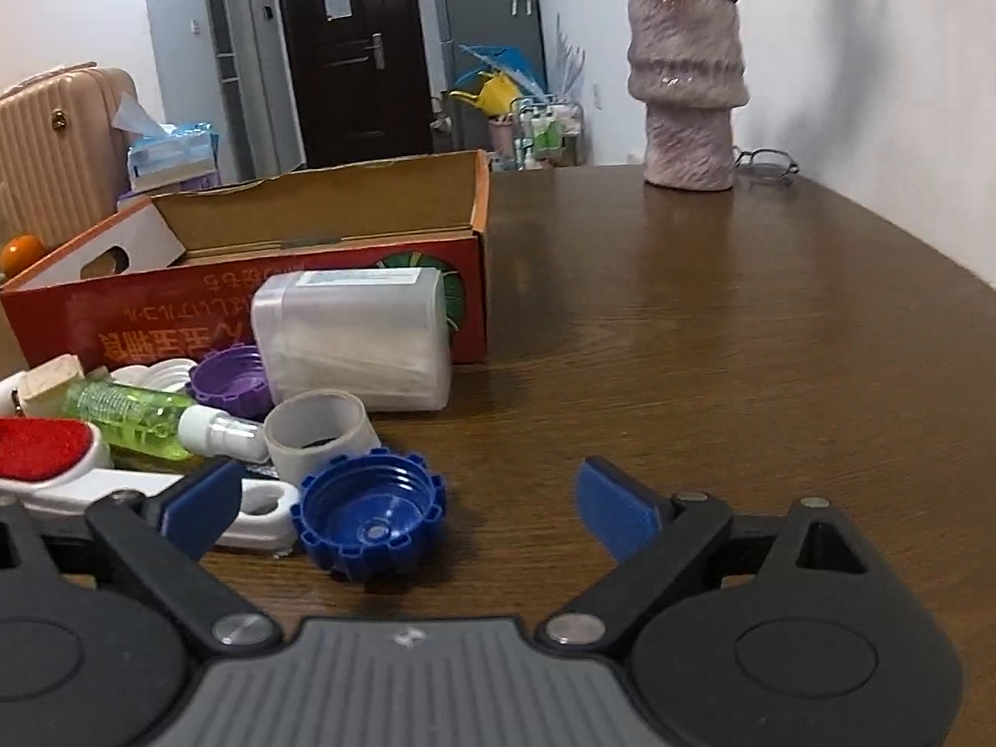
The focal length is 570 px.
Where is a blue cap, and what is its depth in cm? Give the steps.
Location: (369, 515)
Edge pixels: (296, 534), (446, 497)
Apparent span = sqrt((446 - 296)^2 + (534 - 497)^2) = 154 px
Real span: about 5.2 cm
Depth = focal length * real span / apparent span = 570 * 5.2 / 154 = 19.2 cm
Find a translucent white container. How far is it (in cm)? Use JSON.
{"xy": [357, 336], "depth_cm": 24.1}
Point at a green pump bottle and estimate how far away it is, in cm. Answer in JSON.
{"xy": [136, 412], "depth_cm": 24.3}
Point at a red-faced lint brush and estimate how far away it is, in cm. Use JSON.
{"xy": [14, 450], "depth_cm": 21.8}
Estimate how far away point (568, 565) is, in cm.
17.5
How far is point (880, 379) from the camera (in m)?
0.223
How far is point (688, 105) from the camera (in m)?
0.495
